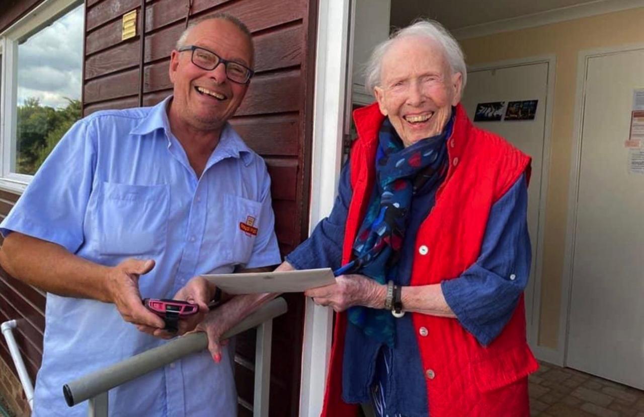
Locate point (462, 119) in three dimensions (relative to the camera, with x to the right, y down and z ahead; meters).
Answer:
(0.35, -0.22, 1.20)

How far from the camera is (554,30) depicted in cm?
342

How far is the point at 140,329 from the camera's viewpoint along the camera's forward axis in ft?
3.64

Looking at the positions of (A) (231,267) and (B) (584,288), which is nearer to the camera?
(A) (231,267)

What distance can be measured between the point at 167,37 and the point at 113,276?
1657 mm

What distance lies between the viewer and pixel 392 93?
48.9 inches

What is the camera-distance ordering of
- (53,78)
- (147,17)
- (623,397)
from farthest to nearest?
(53,78)
(623,397)
(147,17)

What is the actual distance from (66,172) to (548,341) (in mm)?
3459

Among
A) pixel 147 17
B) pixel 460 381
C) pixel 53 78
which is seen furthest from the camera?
pixel 53 78

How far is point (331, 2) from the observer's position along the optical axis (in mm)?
1553

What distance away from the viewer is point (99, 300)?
121 centimetres

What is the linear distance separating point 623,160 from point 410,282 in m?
2.66

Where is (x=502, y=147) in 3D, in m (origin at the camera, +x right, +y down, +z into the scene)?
(0.44, -0.15, 1.17)

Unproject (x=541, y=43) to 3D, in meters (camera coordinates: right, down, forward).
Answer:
(1.60, -1.21, 3.48)

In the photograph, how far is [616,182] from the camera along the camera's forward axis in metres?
3.17

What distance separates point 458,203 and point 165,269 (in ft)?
2.56

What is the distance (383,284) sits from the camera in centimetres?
119

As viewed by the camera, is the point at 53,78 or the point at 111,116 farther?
the point at 53,78

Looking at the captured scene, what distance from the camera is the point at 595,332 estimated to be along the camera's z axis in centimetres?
328

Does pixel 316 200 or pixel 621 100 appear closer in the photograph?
pixel 316 200

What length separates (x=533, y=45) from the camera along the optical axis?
353cm

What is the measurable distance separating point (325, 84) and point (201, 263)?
707mm

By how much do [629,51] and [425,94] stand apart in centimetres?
263
